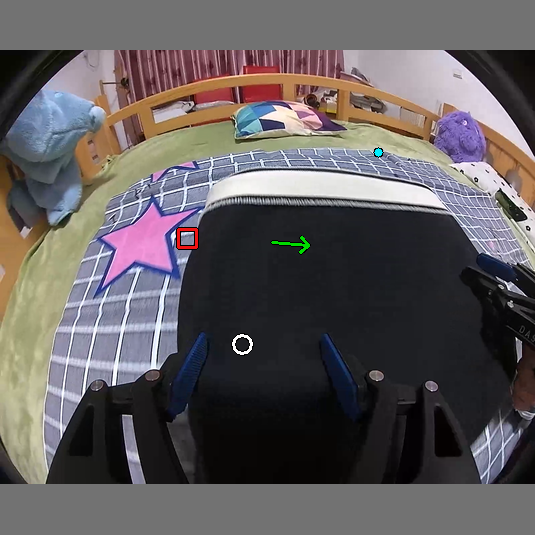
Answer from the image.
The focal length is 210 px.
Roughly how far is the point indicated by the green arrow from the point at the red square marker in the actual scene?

Approx. 15.6 cm.

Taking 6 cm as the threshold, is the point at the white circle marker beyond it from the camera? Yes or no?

Yes.

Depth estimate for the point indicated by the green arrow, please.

Approx. 13.6 cm.

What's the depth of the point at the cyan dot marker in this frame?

Approx. 43.7 cm.

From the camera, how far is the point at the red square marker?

Approx. 23.0 cm.

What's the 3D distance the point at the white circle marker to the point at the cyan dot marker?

Approx. 62.3 cm.

